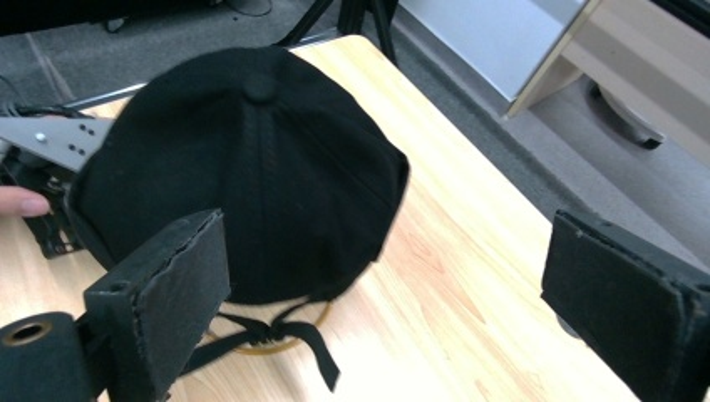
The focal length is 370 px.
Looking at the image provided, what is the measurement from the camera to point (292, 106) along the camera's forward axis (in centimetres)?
17.3

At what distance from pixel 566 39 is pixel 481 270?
1.156 meters

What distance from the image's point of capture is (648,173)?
1.514 m

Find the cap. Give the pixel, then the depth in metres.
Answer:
(252,168), 0.166 metres

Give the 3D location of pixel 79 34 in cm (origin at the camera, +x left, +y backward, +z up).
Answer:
(101.7, -133.7, 61.5)

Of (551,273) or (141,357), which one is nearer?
(141,357)

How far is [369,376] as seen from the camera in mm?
355

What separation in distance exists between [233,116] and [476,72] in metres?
1.548

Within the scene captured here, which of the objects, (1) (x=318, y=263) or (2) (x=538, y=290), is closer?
(1) (x=318, y=263)

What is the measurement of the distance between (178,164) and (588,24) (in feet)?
4.643

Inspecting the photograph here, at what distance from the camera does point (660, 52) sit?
1.073 meters

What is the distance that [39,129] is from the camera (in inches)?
10.61

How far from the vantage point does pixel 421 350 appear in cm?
37.8

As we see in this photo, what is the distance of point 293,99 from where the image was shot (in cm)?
17.6

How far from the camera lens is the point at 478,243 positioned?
461mm

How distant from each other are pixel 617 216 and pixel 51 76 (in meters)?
2.066

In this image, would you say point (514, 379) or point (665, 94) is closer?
point (514, 379)

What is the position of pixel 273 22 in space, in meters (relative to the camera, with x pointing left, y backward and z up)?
(0.356, -1.603, 0.787)
